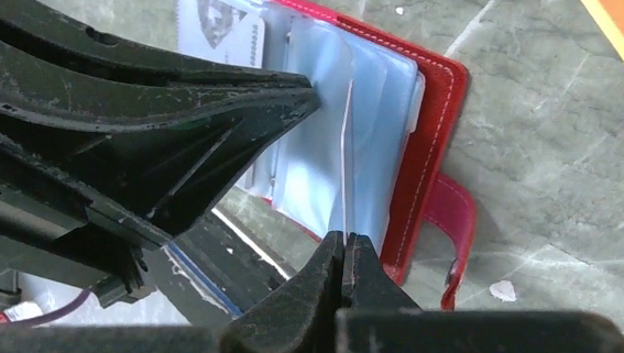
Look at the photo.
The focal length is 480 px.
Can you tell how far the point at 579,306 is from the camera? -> 151 mm
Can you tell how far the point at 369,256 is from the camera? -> 115 mm
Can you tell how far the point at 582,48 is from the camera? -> 127 mm
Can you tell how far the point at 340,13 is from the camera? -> 185 mm
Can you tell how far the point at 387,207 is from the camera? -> 187 mm
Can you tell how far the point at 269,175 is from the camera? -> 231 mm
